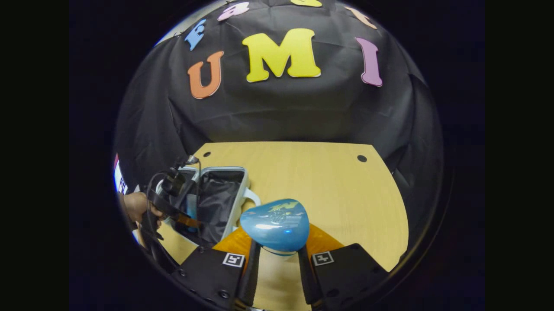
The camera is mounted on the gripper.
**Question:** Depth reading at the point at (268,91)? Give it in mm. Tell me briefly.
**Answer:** I'd estimate 584 millimeters.

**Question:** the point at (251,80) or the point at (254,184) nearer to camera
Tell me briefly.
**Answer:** The point at (254,184) is nearer the lens.

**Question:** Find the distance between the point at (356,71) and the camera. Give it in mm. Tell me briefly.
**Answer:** It's 415 millimeters away.

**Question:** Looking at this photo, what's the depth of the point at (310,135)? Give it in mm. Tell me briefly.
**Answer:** Estimated at 706 millimeters.

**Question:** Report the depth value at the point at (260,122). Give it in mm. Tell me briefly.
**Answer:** Somewhere near 714 millimeters.

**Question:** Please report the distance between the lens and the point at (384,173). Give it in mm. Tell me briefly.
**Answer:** I'd estimate 437 millimeters.

